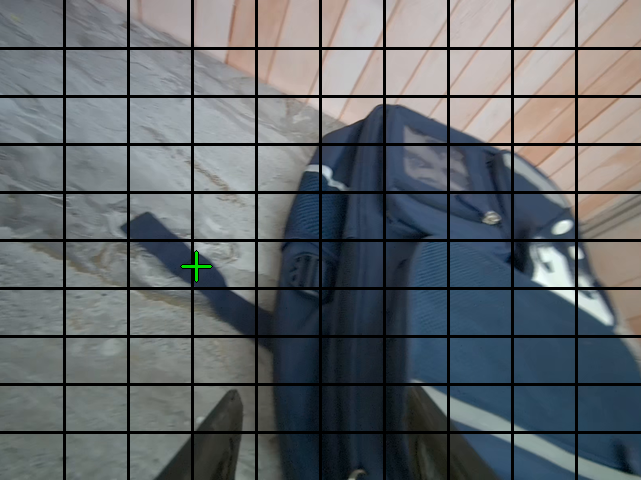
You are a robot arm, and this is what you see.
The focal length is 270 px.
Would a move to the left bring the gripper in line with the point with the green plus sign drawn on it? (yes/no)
yes
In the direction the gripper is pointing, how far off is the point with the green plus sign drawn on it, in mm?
about 119 millimeters
